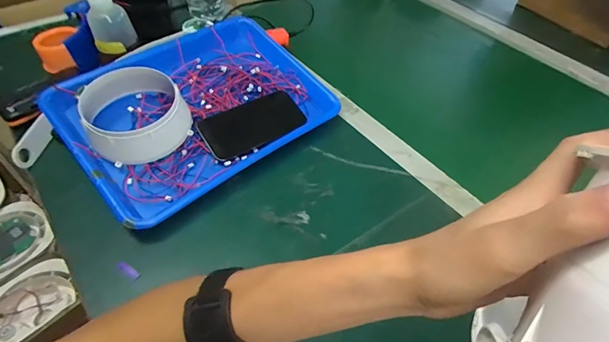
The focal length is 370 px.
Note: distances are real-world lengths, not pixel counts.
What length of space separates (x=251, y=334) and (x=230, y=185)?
0.764 ft

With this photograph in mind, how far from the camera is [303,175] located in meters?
0.48

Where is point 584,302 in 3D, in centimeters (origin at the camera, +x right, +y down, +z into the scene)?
(10.8, 5.1, 13.9)

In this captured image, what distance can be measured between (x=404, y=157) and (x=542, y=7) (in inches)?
22.20

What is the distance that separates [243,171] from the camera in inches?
18.36

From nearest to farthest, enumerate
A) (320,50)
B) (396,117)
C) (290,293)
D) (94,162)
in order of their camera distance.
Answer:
(290,293) < (94,162) < (320,50) < (396,117)

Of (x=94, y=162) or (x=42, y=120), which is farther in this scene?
(x=42, y=120)

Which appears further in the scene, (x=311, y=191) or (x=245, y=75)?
(x=245, y=75)

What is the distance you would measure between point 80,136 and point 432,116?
863 millimetres

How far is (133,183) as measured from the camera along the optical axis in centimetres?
45.7

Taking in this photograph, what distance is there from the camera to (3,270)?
57.1 cm

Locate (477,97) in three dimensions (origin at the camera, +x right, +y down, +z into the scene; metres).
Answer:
(0.462, -0.196, 0.978)

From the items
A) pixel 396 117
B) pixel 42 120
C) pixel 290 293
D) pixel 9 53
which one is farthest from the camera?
pixel 396 117

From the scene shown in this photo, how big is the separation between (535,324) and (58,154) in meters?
0.55

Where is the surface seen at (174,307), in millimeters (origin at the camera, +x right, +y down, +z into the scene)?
(-97, 103, 282)

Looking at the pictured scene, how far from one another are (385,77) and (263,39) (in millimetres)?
485

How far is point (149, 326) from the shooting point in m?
0.27

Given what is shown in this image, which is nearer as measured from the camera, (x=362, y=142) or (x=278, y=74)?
(x=362, y=142)

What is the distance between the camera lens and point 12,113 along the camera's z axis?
0.52m

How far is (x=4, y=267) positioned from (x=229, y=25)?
508 mm

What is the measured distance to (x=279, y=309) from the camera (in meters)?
0.24

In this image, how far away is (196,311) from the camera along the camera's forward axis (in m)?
0.25

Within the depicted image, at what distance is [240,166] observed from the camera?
46.9cm
